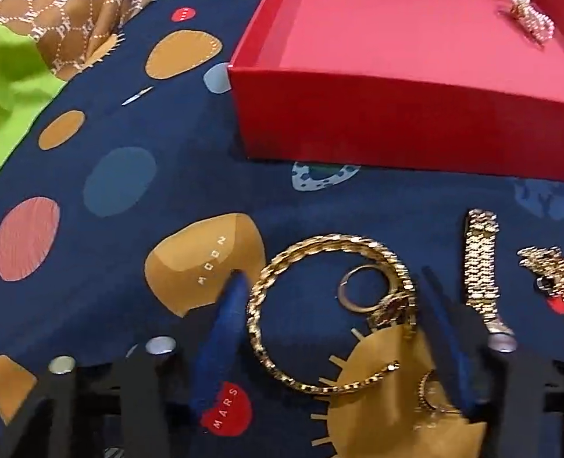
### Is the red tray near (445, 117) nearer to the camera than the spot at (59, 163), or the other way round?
red tray near (445, 117)

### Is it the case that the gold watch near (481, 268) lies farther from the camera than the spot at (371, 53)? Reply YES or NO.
NO

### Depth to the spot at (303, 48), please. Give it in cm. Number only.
20.1

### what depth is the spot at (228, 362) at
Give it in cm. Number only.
9.7

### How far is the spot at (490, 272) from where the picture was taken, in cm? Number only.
12.2

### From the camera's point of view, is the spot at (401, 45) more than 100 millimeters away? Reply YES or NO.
YES

